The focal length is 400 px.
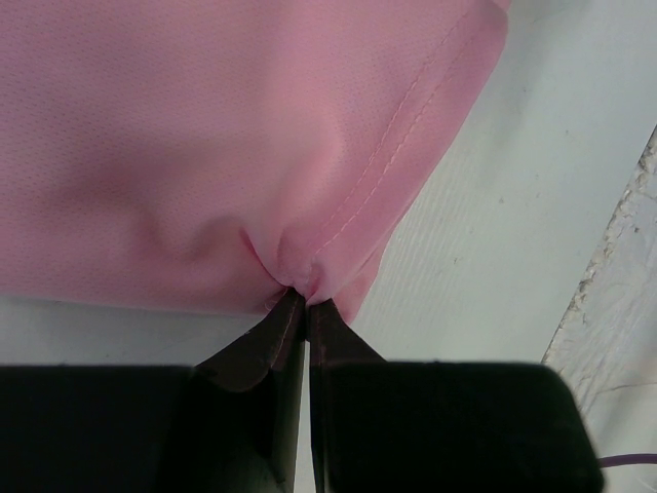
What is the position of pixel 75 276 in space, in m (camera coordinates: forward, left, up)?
(0.115, 0.072, -0.007)

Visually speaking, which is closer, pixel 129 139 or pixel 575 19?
pixel 129 139

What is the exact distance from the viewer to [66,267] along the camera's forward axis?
11.4 cm

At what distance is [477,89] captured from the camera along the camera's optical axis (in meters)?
0.150

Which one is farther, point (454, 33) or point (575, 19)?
point (575, 19)

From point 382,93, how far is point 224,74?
0.055m

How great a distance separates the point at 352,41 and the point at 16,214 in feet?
0.361

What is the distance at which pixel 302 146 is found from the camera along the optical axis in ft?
0.446

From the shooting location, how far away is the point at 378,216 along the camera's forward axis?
15.1cm

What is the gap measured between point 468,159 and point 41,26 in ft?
0.485

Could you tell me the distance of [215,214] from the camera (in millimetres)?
130

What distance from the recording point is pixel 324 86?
0.131m

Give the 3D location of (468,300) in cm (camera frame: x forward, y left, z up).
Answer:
(20.2, -7.3, -2.4)

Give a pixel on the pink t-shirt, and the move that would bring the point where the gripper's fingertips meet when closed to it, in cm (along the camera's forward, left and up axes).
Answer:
[205, 123], offset (-3.0, 3.0, 5.5)

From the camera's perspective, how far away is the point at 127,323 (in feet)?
0.408

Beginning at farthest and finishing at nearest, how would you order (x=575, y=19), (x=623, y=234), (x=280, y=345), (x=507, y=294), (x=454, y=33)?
(x=623, y=234), (x=507, y=294), (x=575, y=19), (x=454, y=33), (x=280, y=345)

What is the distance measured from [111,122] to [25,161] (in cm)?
2.4

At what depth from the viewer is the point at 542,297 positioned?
0.235m
